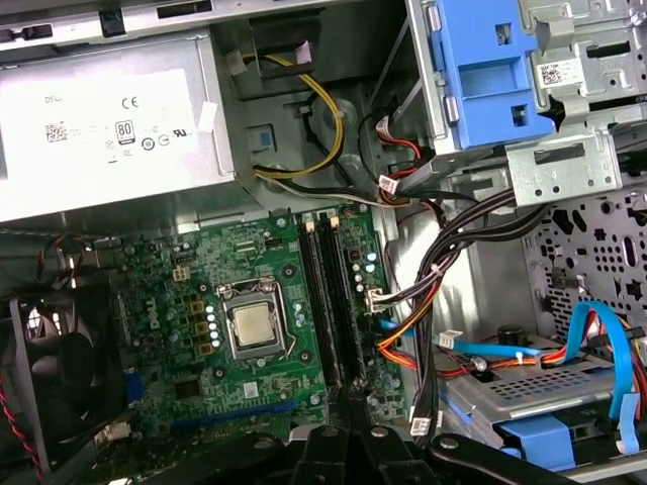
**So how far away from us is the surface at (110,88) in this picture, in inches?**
Approximately 8.1 in.

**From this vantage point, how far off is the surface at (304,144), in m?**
Approximately 0.363 m.

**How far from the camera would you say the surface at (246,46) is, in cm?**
Approximately 23.6 cm.

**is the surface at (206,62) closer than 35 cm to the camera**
Yep.

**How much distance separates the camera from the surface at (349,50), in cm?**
Approximately 27.8 cm.

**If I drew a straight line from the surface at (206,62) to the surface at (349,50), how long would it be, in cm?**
Approximately 11.4 cm.

